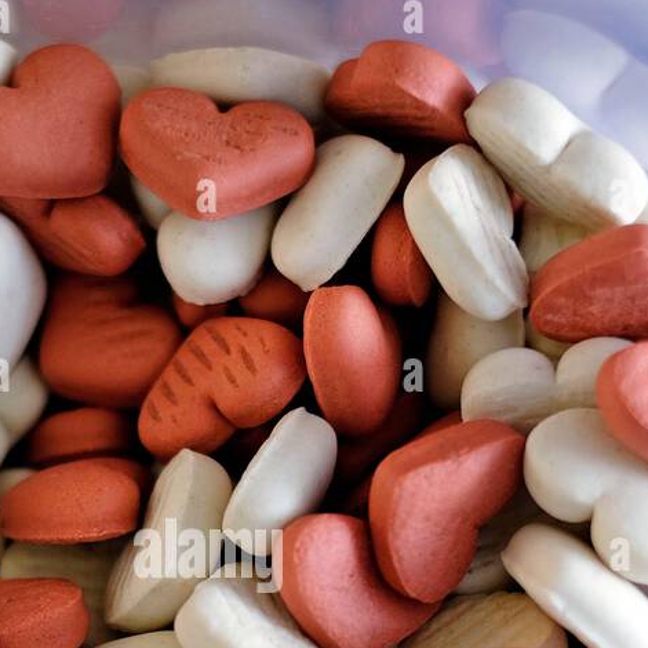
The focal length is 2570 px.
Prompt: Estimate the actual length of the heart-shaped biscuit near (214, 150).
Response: About 1.2 cm.

